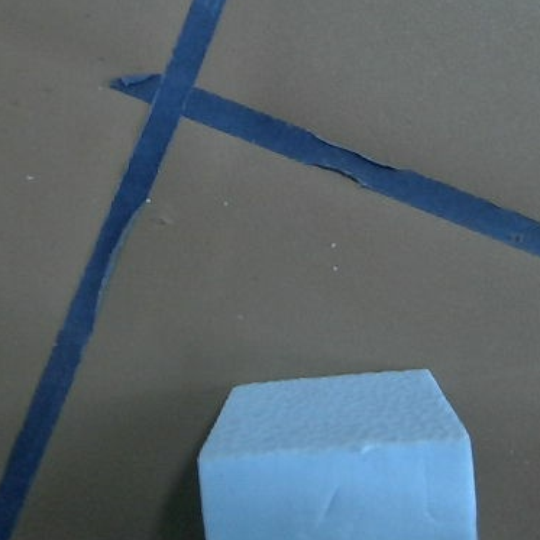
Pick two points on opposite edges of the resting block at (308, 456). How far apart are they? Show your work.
Real size ≈ 5.8 cm
Edge pixels: (199, 456), (471, 456)
Apparent size = 471 - 199 = 272 px
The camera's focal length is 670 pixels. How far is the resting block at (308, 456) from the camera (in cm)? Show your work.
Depth = focal length * real size / apparent size = 670 * 5.8 / 272 = 14.3 cm
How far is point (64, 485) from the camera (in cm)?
20.8
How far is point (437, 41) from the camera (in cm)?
20.2
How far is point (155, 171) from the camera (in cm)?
20.8
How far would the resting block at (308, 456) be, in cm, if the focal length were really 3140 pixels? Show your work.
Depth = focal length * real size / apparent size = 3140 * 5.8 / 272 = 67.0 cm
